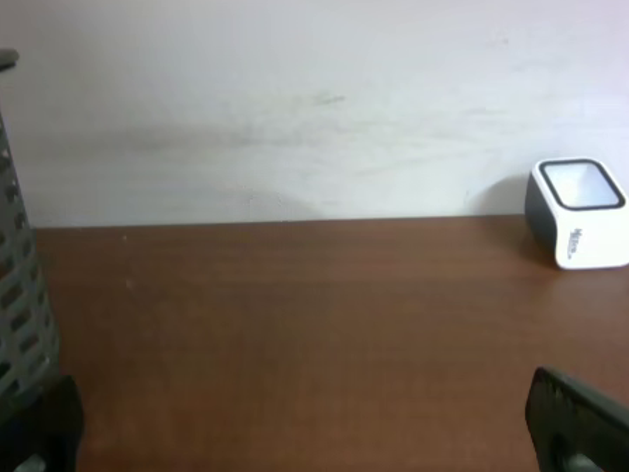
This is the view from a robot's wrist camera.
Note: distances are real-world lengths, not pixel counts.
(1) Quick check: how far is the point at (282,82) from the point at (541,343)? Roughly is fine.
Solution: approx. 417 mm
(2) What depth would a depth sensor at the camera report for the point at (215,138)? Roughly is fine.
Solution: approx. 624 mm
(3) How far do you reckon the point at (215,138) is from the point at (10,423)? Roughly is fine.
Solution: approx. 582 mm
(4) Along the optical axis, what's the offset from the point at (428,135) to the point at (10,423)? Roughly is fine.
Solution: approx. -524 mm
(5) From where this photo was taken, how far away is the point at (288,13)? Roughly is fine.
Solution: approx. 539 mm
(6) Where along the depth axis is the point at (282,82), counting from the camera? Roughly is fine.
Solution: approx. 579 mm
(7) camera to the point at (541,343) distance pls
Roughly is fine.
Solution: approx. 419 mm
